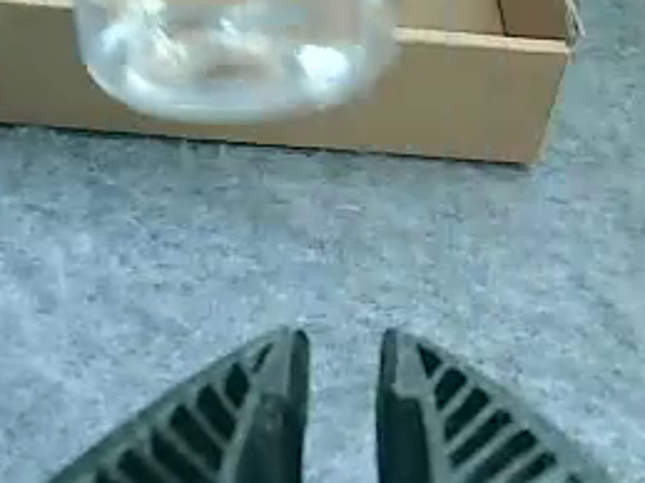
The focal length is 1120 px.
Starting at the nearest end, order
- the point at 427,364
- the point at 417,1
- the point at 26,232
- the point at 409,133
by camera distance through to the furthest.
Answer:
1. the point at 427,364
2. the point at 26,232
3. the point at 409,133
4. the point at 417,1

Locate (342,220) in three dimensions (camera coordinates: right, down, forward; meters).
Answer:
(0.005, -0.005, 0.287)

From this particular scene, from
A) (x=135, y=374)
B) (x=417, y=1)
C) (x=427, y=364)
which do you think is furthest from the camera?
(x=417, y=1)

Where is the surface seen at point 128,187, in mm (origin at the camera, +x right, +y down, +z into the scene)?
(-49, -14, 287)

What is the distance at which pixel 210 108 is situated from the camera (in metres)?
0.137

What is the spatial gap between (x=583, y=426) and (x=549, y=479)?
153mm

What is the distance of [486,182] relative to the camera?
303mm

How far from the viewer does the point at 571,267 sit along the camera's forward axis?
284 millimetres

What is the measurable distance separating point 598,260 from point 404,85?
0.067 m

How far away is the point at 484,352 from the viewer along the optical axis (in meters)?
0.261

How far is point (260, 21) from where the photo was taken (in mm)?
131

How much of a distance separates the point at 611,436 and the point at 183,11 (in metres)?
0.158

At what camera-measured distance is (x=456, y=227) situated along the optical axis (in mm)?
290

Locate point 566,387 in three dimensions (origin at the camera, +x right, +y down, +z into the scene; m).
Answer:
(0.056, 0.033, 0.257)

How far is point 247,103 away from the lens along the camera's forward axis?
0.136 m

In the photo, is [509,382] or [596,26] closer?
[509,382]

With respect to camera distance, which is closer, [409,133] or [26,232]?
[26,232]

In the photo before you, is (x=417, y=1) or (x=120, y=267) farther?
(x=417, y=1)

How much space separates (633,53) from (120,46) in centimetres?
25.6

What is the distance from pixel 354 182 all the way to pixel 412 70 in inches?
1.38

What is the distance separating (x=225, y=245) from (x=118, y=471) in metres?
0.174

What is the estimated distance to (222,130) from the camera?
11.68 inches

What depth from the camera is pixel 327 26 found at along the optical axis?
0.133 meters
